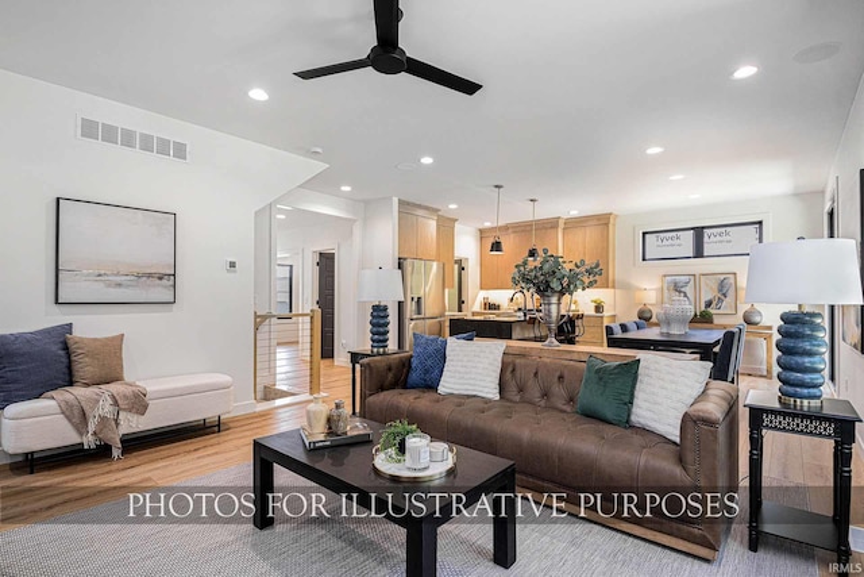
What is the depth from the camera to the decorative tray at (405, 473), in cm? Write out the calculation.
Edges: (373, 466), (456, 458)
Physical size across the view: about 36.2 cm
Apparent size = sqrt((456 - 373)^2 + (466 - 458)^2) = 83 px
Focal length: about 460 px
Depth = focal length * physical size / apparent size = 460 * 36.2 / 83 = 200.6 cm
